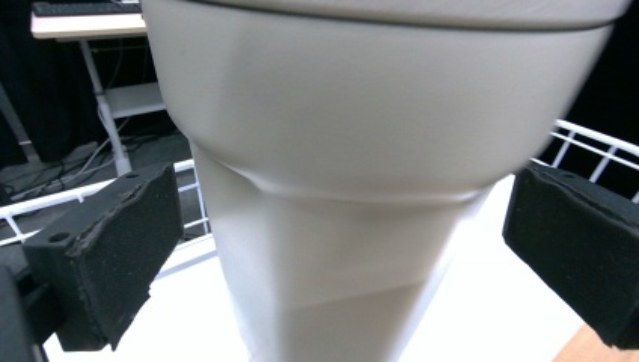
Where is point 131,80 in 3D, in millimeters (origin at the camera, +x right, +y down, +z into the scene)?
(-978, -524, 1692)

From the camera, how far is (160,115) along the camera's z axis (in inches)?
76.37

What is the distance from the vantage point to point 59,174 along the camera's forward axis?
5.323 ft

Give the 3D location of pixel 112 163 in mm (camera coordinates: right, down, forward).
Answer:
(-1095, -93, 1716)

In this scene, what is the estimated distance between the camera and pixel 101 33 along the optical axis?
1.150 metres

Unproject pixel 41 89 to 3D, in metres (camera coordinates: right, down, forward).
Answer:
(-1.286, -0.423, 1.499)

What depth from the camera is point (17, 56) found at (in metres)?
1.388

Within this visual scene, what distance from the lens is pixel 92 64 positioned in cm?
139.8

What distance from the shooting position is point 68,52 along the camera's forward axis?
1485mm

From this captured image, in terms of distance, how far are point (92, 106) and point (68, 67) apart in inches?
8.02

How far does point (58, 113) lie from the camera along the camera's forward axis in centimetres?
158.1

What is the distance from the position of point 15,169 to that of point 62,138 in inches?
10.46

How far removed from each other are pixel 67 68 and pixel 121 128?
0.380 meters

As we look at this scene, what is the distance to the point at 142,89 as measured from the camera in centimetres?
161.6

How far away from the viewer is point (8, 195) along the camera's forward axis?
1.425m
